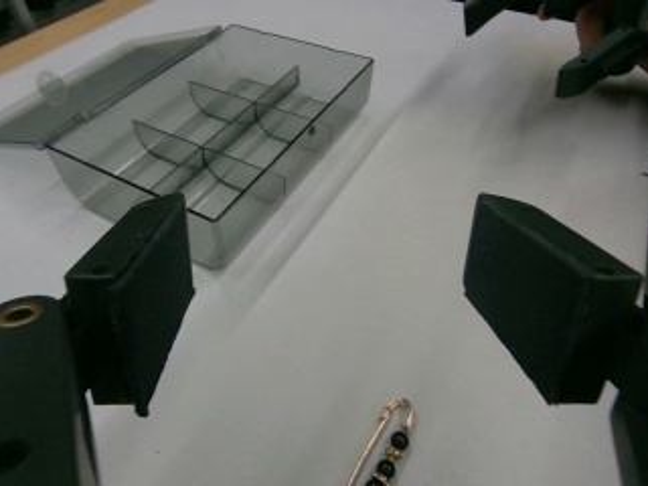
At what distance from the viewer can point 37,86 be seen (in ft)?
1.190

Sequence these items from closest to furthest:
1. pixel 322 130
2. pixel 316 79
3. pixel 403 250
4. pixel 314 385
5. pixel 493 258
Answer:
pixel 493 258 < pixel 314 385 < pixel 403 250 < pixel 322 130 < pixel 316 79

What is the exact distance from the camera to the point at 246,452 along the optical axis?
180 mm

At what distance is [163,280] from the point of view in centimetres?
9.0

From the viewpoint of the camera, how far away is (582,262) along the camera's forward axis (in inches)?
3.11

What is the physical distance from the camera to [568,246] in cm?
8.5

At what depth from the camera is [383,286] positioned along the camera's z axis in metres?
0.239

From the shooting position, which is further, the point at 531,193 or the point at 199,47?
the point at 199,47

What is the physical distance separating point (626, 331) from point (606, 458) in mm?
143

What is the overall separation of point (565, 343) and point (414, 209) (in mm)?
201

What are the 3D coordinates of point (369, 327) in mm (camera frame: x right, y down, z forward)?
(22, 42, 222)

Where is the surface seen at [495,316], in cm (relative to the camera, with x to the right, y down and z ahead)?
(3.9, 1.7, 10.4)

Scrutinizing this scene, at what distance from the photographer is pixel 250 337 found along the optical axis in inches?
8.50

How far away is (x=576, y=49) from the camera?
420 millimetres

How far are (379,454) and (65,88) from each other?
0.369m

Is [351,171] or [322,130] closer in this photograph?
[322,130]

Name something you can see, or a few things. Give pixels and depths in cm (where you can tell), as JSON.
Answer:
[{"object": "box", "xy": [213, 130]}, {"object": "pin", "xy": [387, 462], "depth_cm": 17.4}]

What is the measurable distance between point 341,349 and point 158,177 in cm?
17.1
